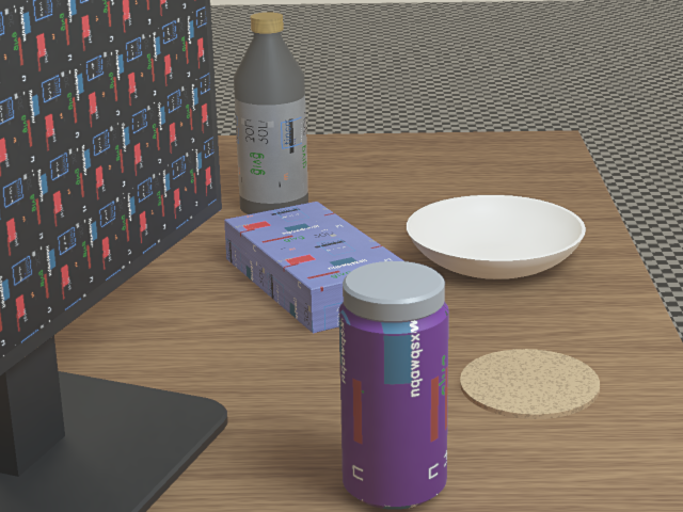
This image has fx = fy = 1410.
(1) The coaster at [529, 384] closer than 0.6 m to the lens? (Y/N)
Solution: N
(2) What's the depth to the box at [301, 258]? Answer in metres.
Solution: 1.16 m
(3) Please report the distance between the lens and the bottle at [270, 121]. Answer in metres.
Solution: 1.32 m
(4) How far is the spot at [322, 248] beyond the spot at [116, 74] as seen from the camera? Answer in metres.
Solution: 0.24 m
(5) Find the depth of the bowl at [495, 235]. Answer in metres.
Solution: 1.28 m
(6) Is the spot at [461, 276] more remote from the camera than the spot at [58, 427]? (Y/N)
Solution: Y
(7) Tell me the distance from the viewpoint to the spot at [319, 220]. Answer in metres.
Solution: 1.24 m
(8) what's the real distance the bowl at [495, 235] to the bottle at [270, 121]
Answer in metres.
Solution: 0.23 m
